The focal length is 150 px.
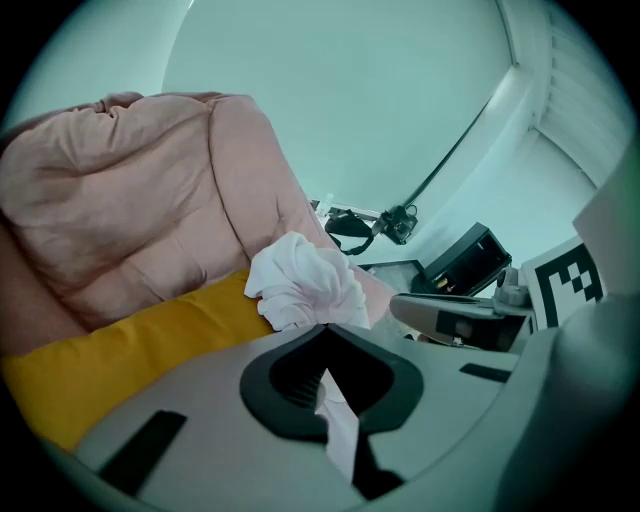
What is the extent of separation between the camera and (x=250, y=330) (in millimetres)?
194

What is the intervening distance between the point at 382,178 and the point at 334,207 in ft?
1.245

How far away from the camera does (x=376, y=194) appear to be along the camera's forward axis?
1.014m

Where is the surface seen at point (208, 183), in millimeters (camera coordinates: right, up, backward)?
(-228, 141, -247)

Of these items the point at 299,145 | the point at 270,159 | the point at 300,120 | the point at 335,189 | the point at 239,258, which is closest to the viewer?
the point at 270,159

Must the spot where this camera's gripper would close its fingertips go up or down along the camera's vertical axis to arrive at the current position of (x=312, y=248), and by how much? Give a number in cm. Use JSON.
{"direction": "up", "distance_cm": 6.3}

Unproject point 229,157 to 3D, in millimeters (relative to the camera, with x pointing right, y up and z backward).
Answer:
(-188, 195, -249)

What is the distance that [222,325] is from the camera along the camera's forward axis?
167 mm

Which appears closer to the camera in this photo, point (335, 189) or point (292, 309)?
point (292, 309)

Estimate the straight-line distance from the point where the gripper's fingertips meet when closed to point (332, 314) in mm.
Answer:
111

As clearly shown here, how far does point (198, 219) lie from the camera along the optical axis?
24.5 cm

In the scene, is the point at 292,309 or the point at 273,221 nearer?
the point at 292,309

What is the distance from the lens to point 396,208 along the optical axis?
48.21 inches

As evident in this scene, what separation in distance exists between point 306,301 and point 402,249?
1.467m

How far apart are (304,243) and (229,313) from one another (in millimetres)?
169

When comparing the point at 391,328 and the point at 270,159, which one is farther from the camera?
the point at 391,328

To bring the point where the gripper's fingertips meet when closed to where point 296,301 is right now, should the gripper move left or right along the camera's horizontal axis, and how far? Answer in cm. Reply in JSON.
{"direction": "left", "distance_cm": 4.6}

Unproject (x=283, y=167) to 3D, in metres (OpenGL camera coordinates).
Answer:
(-0.090, 0.201, -0.319)

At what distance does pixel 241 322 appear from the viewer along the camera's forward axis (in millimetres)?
193

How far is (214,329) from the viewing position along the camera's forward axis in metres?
0.155

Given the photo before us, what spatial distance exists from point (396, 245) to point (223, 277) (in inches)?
51.55

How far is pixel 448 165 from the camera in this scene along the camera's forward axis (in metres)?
0.928

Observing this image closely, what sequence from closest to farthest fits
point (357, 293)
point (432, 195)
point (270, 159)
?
point (357, 293)
point (270, 159)
point (432, 195)

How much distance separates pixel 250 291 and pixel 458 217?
6.911ft

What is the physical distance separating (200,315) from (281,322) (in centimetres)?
11.0

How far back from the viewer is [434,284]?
1403mm

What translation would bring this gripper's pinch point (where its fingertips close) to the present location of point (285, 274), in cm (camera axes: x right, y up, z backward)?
(-6.7, 2.0, -12.9)
